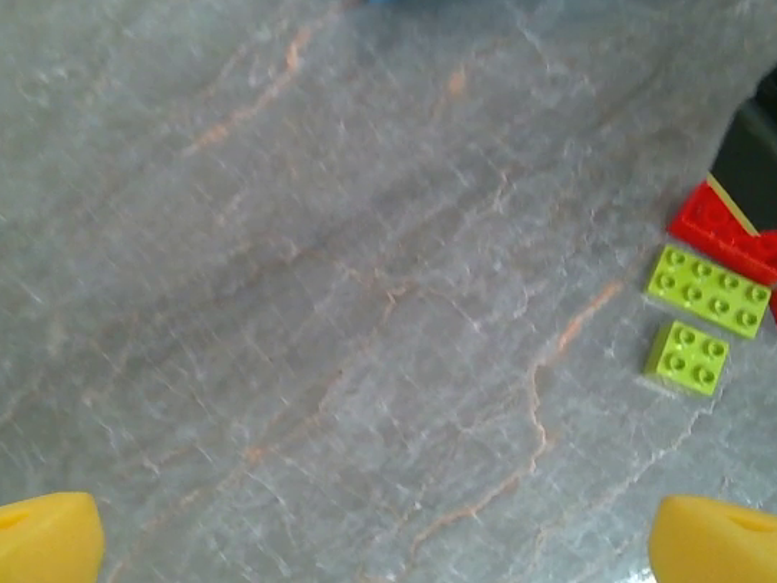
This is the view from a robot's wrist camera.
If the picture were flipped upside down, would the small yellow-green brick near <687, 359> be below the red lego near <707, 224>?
no
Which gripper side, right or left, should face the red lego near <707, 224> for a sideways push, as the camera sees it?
right
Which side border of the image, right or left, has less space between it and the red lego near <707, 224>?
right
